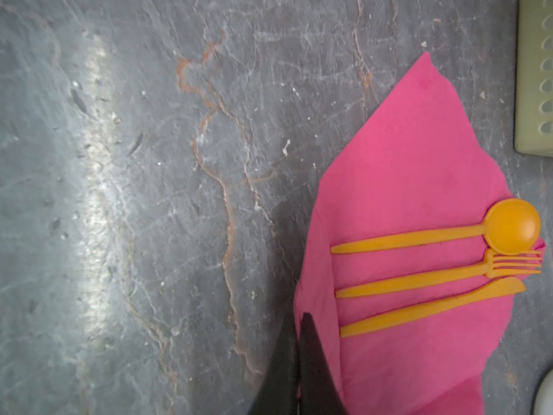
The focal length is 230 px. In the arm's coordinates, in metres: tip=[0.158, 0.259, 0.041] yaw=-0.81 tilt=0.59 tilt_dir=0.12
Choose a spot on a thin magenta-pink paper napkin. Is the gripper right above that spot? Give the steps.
Thin magenta-pink paper napkin: pixel (402, 172)
Spot straight below the gripper: (273, 300)
Error right in the image ≈ 0.084 m
Error up in the image ≈ 0.066 m
Image right, in the arm's axes = (cos(yaw), sin(yaw)) = (cos(-0.81), sin(-0.81)) = (0.689, -0.724)
Image up, in the arm's axes = (-sin(yaw), cos(yaw)) = (0.724, 0.689)
Move = error right × image right + error up × image up = 0.084 × (0.689, -0.724) + 0.066 × (0.724, 0.689) = (0.106, -0.015) m
New position = tip + move = (0.158, 0.259) + (0.106, -0.015) = (0.264, 0.244) m
Length of the move = √(0.106² + (-0.015)²) = 0.107 m
Lined up (within 0.02 m)? 0.107 ≥ 0.02, so no
